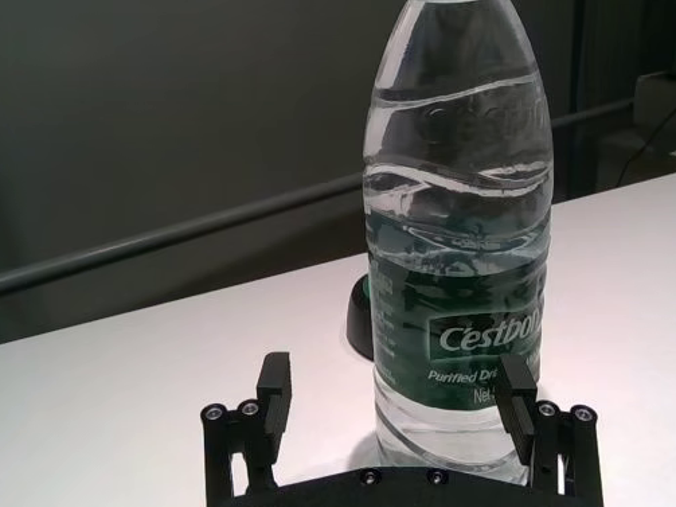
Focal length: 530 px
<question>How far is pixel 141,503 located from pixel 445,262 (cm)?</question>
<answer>Roughly 18.4 centimeters.</answer>
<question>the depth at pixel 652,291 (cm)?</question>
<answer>Approximately 36.5 centimeters.</answer>
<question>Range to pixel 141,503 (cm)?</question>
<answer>It's about 24.7 centimeters away.</answer>
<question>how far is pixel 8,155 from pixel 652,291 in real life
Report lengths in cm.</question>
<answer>It's about 76.2 centimeters.</answer>
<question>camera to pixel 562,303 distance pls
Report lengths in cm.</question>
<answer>Close to 36.2 centimeters.</answer>
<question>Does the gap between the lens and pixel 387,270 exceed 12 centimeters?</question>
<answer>yes</answer>
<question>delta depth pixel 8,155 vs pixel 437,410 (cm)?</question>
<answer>Around 52.4 centimeters deeper.</answer>
